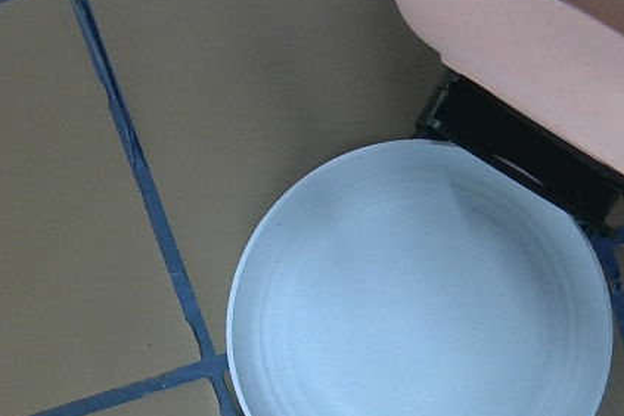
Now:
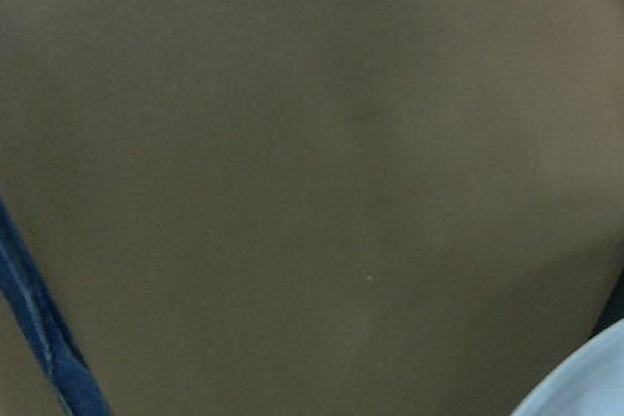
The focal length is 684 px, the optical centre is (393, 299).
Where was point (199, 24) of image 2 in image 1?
[207, 19]
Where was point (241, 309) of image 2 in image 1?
[216, 148]
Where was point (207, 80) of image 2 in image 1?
[209, 43]
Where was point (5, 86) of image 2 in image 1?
[127, 43]
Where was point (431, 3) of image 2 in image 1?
[314, 11]
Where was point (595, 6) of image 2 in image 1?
[399, 13]
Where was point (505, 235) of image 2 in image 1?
[345, 125]
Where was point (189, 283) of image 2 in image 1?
[194, 134]
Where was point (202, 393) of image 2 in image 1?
[196, 186]
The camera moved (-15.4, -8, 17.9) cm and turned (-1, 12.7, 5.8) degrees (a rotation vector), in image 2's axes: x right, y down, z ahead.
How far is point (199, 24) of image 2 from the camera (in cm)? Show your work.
Match in image 1: (207, 19)
Lens distortion: small
With the camera's turn undone = (207, 19) rotated by (1, -12.7, -5.8) degrees = (-4, 7)
Parallax in x = -4 − 199 = -203 px
Pixels from centre = -4 − 393 = -397 px
Depth = (focal length × move right − pixels from centre × move ahead) / parallax = (684 × (-15.4) − (-397) × 17.9) / (-203) = (-10533.6 − (-7106.3)) / (-203) = -3427.3 / (-203) = 16.9 cm
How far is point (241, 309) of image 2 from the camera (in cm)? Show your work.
Match in image 1: (216, 148)
Lens distortion: small
With the camera's turn undone = (216, 148) rotated by (1, -12.7, -5.8) degrees = (23, 150)
Parallax in x = 23 − 241 = -218 px
Pixels from centre = 23 − 393 = -370 px
Depth = (focal length × move right − pixels from centre × move ahead) / parallax = (684 × (-15.4) − (-370) × 17.9) / (-218) = (-10533.6 − (-6623)) / (-218) = -3910.6 / (-218) = 17.9 cm
